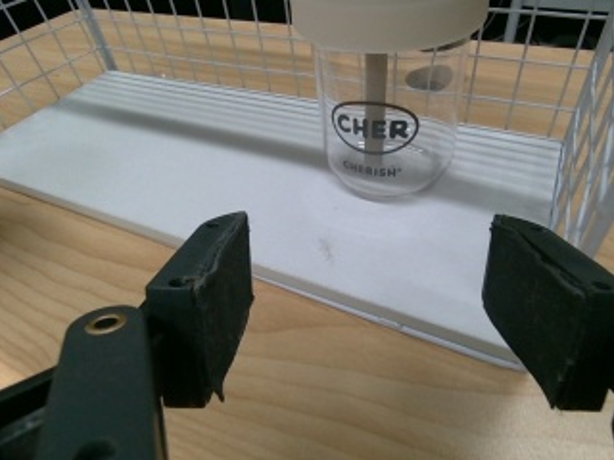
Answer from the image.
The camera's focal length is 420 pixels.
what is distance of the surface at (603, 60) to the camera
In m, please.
Roughly 0.207 m from the viewpoint.
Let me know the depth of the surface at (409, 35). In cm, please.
Approximately 15.3 cm.
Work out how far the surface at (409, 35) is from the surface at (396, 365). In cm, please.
That's roughly 13.2 cm.
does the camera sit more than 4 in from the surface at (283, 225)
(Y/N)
Y
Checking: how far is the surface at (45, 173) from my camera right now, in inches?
It's about 11.4 in away.
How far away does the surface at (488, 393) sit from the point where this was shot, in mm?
The surface at (488, 393) sits about 161 mm away.
